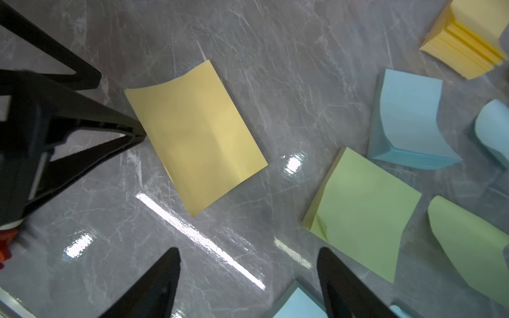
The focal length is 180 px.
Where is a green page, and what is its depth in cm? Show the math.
Location: (363, 206)
Endpoints: (321, 185), (401, 235)
Apparent size = √((401 - 321)² + (235 - 185)²) = 94 px
Actual size ≈ 7.9 cm
Depth = focal length · actual size / apparent size = 180 · 7.9 / 94 = 15.1 cm
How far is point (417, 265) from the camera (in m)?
0.163
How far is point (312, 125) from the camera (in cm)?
16.6
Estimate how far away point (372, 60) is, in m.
0.167
